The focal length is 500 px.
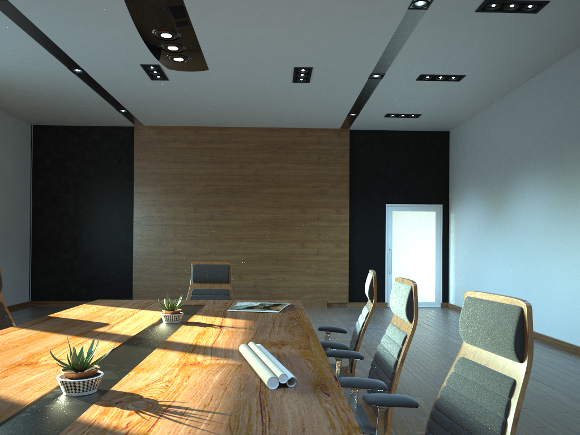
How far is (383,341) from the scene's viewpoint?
2751 mm

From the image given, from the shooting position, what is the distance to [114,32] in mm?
5757

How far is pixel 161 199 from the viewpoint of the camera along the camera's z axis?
10.3 m

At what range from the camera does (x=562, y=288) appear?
641 cm

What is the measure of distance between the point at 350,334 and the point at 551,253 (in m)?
2.91

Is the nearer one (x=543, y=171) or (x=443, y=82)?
(x=543, y=171)

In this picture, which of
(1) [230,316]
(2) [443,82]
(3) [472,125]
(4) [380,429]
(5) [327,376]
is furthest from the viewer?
(3) [472,125]

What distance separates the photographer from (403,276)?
10.6 metres

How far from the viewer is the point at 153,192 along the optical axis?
1028 cm

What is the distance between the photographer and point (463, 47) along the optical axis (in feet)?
20.1

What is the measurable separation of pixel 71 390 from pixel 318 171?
9.05m

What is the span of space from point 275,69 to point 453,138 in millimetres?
4943

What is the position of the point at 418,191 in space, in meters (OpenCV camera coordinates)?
(2.71, -1.04, 10.55)

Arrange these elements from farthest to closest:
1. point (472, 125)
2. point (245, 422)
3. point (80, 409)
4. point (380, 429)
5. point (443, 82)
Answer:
1. point (472, 125)
2. point (443, 82)
3. point (380, 429)
4. point (80, 409)
5. point (245, 422)

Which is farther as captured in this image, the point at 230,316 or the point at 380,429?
the point at 230,316

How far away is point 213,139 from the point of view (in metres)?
10.3

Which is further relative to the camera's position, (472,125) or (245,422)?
(472,125)

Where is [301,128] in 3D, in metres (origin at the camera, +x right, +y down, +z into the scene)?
(0.24, -2.33, 10.38)

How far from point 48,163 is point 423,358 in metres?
8.45

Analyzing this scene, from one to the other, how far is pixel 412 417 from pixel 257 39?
4.47 metres

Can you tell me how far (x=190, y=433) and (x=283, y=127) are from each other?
9.45 m

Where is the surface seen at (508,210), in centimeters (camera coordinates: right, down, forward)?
(344, -47, 790)

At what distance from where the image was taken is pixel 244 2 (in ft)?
16.5
